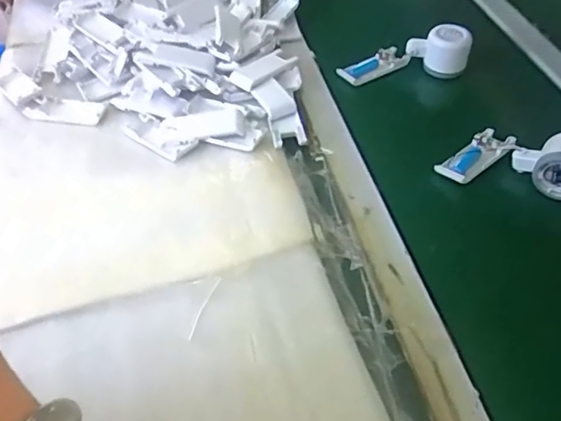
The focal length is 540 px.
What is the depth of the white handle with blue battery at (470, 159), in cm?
64.0
